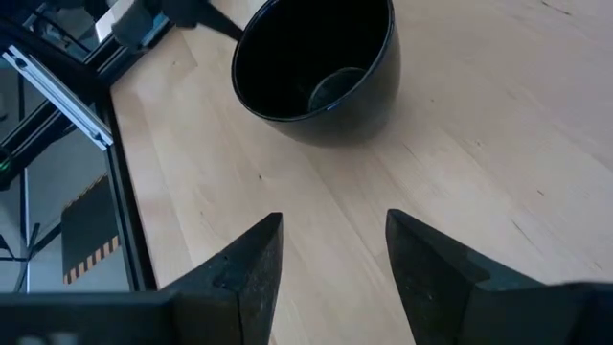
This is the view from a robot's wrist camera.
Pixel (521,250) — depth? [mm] It's about 181 millimeters away.
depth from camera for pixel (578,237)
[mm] Depth: 171 millimeters.
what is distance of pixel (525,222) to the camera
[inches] Close to 7.2 inches.
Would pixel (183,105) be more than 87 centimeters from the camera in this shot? No
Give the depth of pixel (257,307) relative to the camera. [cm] The camera is 6.9 centimeters from pixel (257,307).
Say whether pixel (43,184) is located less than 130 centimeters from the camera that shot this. No
